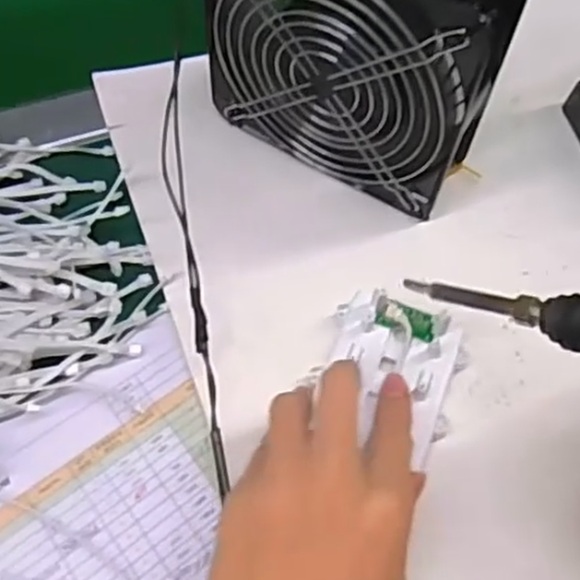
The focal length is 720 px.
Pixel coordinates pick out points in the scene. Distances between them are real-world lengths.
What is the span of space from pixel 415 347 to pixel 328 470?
0.348ft

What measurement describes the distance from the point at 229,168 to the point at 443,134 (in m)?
0.141

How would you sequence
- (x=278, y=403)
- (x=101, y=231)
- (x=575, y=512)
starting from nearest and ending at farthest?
(x=278, y=403) < (x=575, y=512) < (x=101, y=231)

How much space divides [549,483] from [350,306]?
5.07 inches

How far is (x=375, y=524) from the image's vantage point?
0.900 ft

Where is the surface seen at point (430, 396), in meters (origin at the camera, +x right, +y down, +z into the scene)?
(0.068, 0.051, 0.352)

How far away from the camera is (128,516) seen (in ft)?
1.090

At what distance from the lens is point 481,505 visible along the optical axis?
1.185ft

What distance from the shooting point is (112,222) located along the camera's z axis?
40.2 centimetres

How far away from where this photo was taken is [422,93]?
13.07 inches

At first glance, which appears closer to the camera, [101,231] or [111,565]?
[111,565]

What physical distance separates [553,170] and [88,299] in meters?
0.287

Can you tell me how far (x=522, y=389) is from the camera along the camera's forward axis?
36.8 centimetres

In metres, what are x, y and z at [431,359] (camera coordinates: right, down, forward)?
(0.070, 0.034, 0.361)

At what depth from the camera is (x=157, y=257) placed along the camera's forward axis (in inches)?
15.57

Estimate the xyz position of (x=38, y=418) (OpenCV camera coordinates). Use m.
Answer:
(-0.117, 0.059, 0.346)

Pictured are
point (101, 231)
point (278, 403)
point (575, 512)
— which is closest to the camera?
point (278, 403)

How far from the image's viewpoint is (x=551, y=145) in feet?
1.477

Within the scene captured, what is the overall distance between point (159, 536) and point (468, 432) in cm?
15.6

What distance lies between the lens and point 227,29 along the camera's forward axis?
37.3cm

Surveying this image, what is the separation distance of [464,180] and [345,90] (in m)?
0.107

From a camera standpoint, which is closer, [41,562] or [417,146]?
[41,562]
